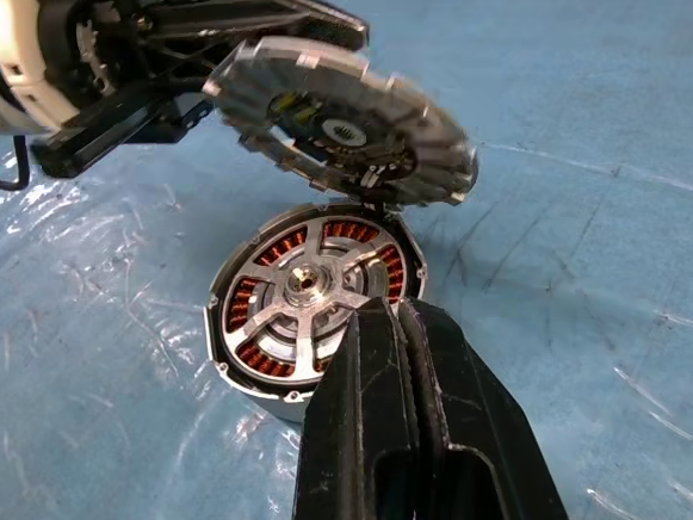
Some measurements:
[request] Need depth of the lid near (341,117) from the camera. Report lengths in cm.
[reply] 14.2
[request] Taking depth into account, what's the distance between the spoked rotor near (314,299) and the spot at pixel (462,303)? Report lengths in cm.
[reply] 6.2
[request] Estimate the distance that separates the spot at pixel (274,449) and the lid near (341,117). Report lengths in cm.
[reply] 12.5
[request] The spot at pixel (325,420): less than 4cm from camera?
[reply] no
